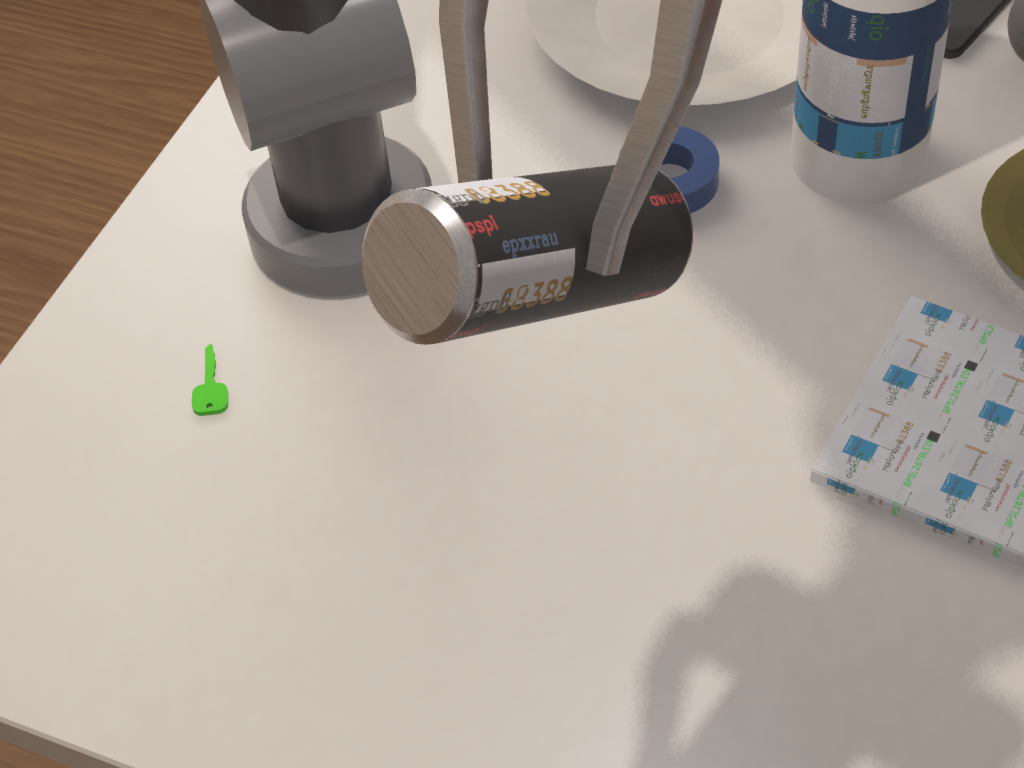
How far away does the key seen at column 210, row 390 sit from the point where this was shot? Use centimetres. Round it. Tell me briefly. 107 cm, roughly.
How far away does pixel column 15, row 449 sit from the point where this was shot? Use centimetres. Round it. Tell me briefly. 106 cm, roughly.
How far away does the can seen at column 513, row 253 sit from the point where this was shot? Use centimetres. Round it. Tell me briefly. 60 cm, roughly.
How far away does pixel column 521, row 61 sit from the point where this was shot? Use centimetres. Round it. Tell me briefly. 125 cm, roughly.
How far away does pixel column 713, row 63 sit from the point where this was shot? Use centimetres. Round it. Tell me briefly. 123 cm, roughly.
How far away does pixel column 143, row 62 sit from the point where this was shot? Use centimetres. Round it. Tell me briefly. 237 cm, roughly.
